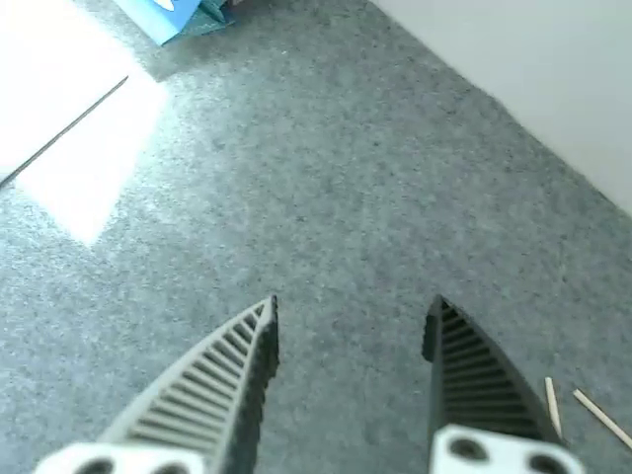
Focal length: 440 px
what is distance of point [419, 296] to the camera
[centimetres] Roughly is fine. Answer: 36 centimetres
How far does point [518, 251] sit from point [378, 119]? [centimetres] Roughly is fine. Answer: 17 centimetres
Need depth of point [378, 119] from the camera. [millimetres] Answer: 403 millimetres
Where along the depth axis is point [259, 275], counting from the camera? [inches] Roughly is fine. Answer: 13 inches
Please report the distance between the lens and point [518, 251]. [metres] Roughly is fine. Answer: 0.39 metres
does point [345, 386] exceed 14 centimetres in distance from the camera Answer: Yep
